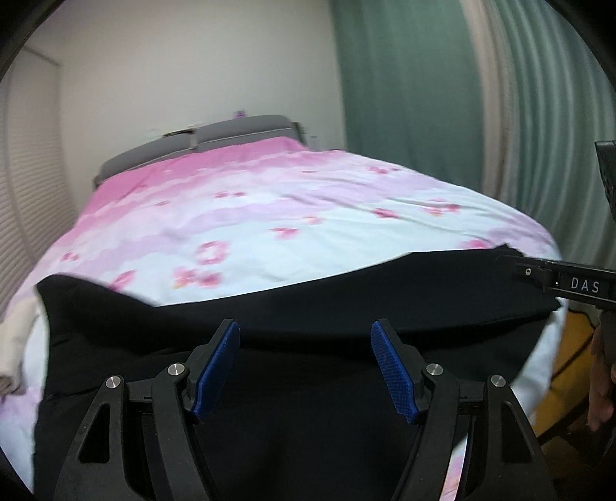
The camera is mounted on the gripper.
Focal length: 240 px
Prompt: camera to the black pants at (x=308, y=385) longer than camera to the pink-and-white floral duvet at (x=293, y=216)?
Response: no

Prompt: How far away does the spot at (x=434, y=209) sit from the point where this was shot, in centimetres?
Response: 52.3 cm.

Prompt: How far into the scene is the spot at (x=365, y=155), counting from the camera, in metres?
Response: It's 2.106 m away.

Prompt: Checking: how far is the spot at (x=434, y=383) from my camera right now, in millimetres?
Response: Roughly 63 mm from the viewpoint.

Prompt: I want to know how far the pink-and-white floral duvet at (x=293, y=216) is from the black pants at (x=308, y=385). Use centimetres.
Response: Looks like 40.1 cm.

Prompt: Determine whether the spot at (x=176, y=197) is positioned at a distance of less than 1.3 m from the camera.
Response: yes

